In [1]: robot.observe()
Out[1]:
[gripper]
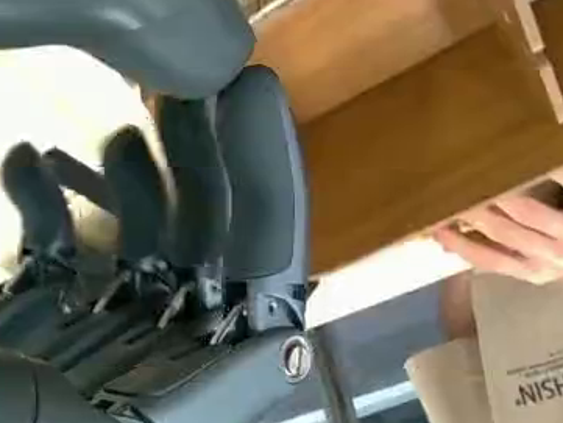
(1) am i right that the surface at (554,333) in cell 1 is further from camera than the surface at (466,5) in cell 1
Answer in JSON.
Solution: {"result": true}
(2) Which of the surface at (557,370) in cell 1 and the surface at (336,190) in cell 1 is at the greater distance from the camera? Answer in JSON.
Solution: {"result": "surface at (557,370) in cell 1"}
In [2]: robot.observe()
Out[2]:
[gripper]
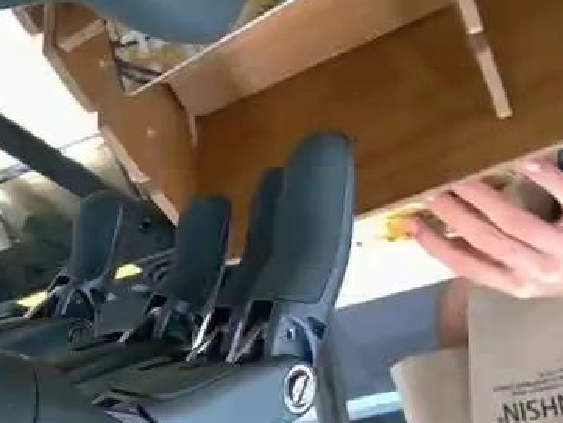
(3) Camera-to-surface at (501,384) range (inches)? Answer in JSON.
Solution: {"result_in": 29.4}
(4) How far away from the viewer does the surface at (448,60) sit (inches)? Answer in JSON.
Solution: {"result_in": 8.3}
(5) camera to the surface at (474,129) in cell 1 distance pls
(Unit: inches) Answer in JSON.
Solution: {"result_in": 8.9}
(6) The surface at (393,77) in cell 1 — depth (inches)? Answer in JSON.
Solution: {"result_in": 9.8}
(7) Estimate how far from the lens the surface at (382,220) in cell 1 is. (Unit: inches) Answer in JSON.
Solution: {"result_in": 8.9}
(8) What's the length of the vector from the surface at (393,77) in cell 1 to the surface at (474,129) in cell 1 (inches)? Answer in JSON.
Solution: {"result_in": 1.6}
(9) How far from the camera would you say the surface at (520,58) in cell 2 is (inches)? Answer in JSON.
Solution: {"result_in": 7.8}
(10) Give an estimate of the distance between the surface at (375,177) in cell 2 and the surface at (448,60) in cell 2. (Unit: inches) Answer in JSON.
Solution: {"result_in": 1.7}
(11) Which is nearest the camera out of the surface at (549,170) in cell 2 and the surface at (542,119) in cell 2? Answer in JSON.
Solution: {"result": "surface at (542,119) in cell 2"}
